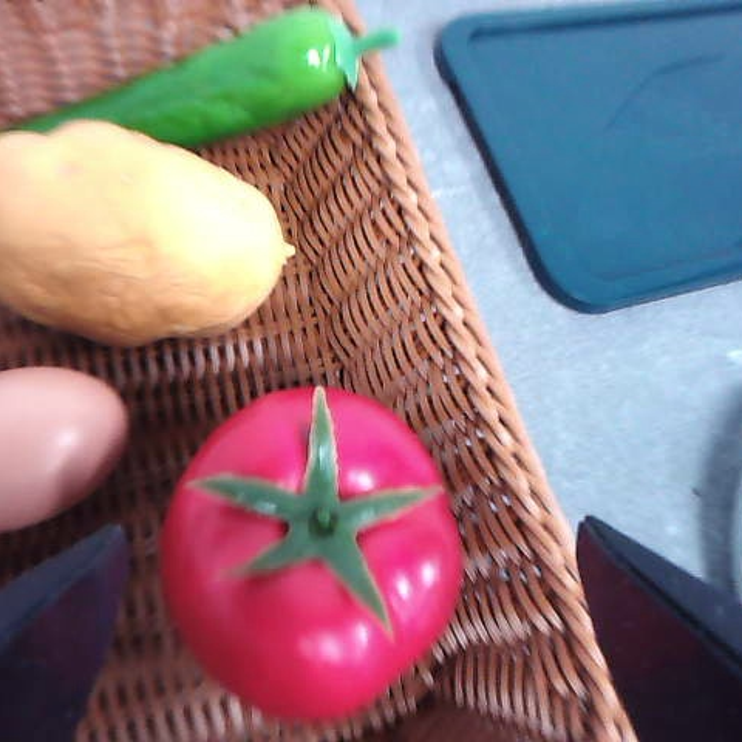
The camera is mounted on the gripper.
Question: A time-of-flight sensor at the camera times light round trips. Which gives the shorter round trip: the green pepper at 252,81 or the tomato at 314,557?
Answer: the tomato

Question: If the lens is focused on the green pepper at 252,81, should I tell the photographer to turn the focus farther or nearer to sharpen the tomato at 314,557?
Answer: nearer

